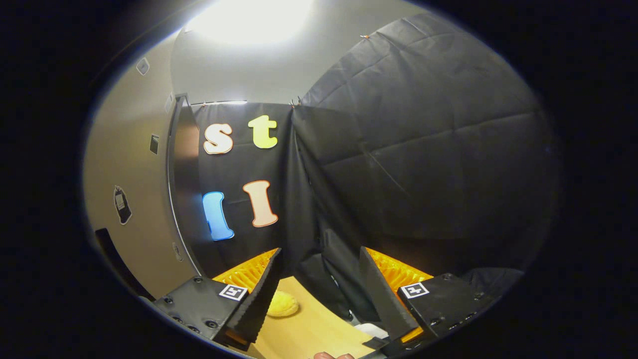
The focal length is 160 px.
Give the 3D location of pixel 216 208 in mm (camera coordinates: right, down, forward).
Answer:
(-537, 148, 692)

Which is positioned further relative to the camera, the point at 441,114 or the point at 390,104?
the point at 390,104

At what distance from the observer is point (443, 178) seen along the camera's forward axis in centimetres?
31.3

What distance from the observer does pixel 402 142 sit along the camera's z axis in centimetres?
40.1

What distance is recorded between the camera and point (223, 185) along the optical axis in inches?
29.72

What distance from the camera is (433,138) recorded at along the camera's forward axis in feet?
1.03

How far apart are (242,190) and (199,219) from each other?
1.512 feet

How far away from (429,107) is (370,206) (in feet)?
1.44

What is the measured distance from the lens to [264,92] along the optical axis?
101.4cm

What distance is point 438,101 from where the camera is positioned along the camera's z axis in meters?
0.27

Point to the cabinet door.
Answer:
(134, 189)

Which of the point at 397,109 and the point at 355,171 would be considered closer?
the point at 397,109

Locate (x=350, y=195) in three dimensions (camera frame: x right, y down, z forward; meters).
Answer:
(0.129, 0.056, 0.664)

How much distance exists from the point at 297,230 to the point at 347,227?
350mm

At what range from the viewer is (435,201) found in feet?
1.12

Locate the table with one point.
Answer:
(309, 329)

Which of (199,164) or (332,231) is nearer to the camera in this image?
(199,164)

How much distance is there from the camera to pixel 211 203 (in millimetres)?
677

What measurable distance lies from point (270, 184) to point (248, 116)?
0.54 meters
